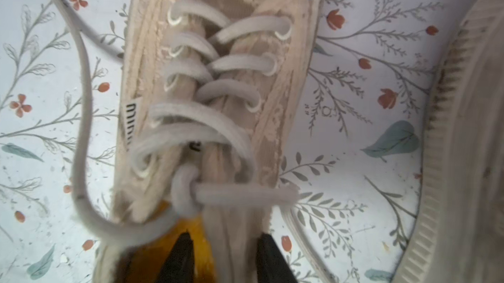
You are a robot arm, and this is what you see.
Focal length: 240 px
**To move the white shoelace at (x=210, y=127) onto the spot of the orange fuzzy insole at (x=134, y=282) by the shortest path, which way does it go in the image, right or left?**
left

**An instruction says 'move ___ from the white shoelace at (x=210, y=127) to reach the beige shoe at (x=481, y=274)' in the camera's view. Which word would make it wrong, right or left?**
left

**If we want the beige shoe at (x=481, y=274) and the orange fuzzy insole at (x=134, y=282) less likely to touch, which way should the beige shoe at (x=481, y=274) be nudged sideways in the picture, left or right?**
right

**Using the usual image convention with the origin at the top-left corner, which has a greater row index: the beige shoe at (x=481, y=274) or the white shoelace at (x=210, y=127)?**
the beige shoe

